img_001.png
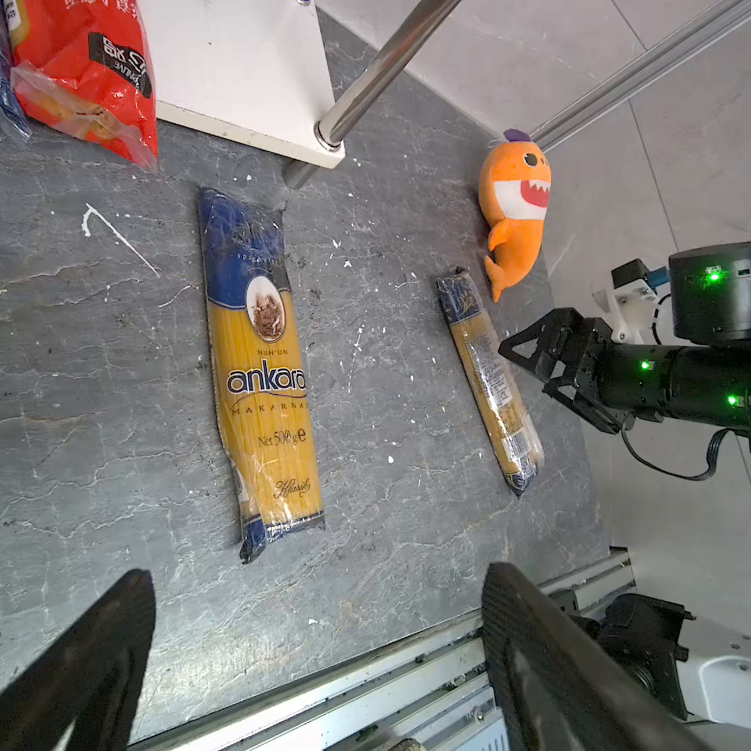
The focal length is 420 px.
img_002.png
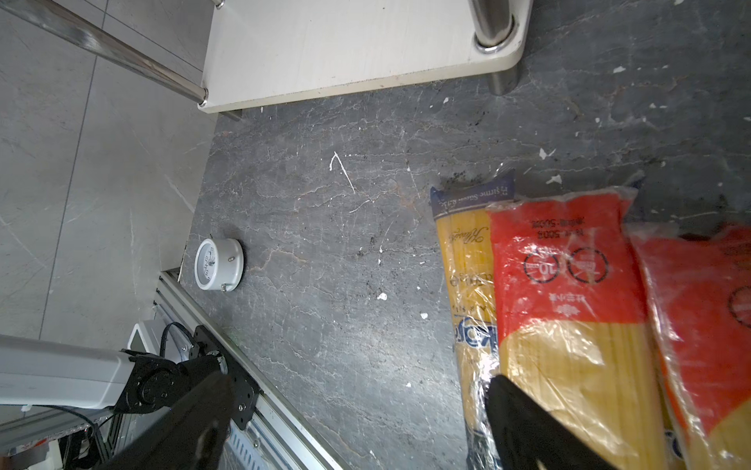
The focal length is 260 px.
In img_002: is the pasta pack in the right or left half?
Right
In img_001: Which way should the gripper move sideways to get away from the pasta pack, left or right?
Right
